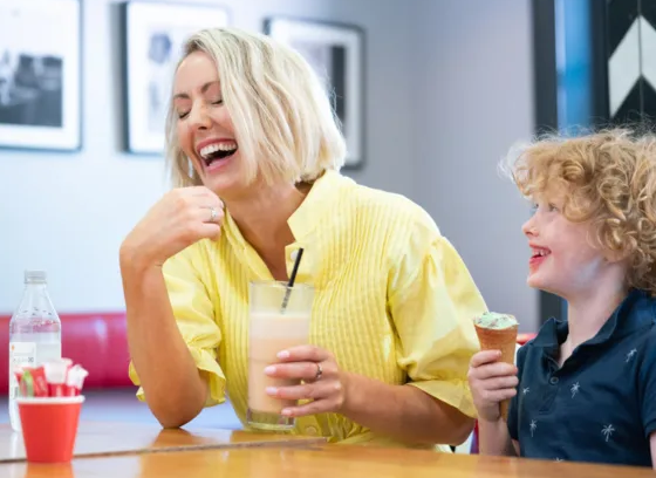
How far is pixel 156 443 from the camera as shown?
1.49 meters

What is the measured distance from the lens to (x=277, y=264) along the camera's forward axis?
203cm

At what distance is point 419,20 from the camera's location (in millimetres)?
4563

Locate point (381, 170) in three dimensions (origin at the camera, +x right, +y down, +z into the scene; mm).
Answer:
(215, -277, 4487)

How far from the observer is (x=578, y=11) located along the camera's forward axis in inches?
156

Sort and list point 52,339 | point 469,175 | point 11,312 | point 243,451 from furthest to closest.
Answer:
point 469,175 > point 11,312 > point 52,339 > point 243,451

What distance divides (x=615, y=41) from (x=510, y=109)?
1.11 m

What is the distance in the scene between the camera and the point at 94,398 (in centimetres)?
352

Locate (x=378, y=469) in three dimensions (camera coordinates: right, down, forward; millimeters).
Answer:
(51, 232, 1122)

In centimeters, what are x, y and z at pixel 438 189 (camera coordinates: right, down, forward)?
(45, -20, 451)

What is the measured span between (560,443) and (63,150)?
2499 mm

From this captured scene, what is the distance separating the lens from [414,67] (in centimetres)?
459

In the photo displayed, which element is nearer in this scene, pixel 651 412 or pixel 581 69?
pixel 651 412

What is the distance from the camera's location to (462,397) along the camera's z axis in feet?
5.99

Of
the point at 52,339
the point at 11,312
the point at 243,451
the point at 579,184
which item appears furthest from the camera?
the point at 11,312

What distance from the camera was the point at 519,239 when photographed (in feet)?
13.6

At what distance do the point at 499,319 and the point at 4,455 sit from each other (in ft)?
2.28

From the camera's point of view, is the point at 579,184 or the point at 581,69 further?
the point at 581,69

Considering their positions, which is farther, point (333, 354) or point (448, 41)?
point (448, 41)

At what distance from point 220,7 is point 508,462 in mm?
3114

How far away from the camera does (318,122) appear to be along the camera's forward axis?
204 centimetres

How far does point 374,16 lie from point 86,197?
144cm

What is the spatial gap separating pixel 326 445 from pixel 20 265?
7.98ft
